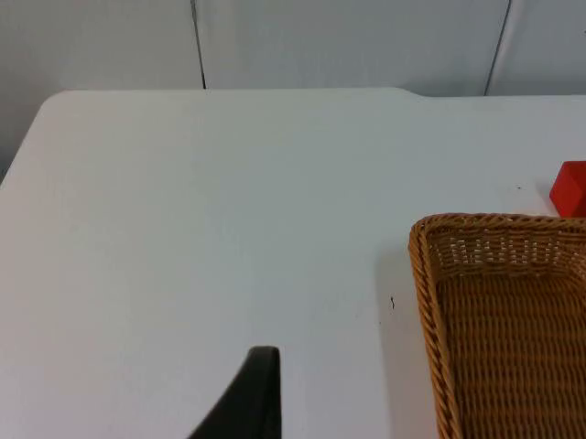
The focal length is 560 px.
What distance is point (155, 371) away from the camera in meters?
0.468

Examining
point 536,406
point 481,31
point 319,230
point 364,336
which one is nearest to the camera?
point 536,406

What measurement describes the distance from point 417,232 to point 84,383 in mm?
306

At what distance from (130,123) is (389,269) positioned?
38.7 centimetres

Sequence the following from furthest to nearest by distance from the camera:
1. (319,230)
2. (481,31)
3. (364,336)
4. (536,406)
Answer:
1. (481,31)
2. (319,230)
3. (364,336)
4. (536,406)

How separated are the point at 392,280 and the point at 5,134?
606mm

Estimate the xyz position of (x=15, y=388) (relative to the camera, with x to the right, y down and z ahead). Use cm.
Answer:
(-22.6, 12.8, 45.6)

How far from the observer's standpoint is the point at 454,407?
382mm

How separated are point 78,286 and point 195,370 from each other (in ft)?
0.490

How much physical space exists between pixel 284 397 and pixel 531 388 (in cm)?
19.6

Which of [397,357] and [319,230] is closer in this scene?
[397,357]

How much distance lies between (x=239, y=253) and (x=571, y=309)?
31.1 cm

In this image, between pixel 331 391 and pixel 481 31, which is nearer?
pixel 331 391

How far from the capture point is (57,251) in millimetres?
562

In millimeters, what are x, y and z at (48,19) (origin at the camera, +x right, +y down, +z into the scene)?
(-304, -258, 694)

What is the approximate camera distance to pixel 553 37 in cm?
74.6

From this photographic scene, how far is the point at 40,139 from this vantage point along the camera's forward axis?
692 millimetres

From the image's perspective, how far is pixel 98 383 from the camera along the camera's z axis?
0.460 metres

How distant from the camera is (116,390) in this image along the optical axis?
456 mm

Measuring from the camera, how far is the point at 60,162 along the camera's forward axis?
66.1 cm

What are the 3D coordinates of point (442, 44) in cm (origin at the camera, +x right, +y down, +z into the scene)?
(19.3, -24.5, 74.6)

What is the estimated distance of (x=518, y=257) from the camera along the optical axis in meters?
0.528

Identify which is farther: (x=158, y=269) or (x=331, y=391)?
(x=158, y=269)
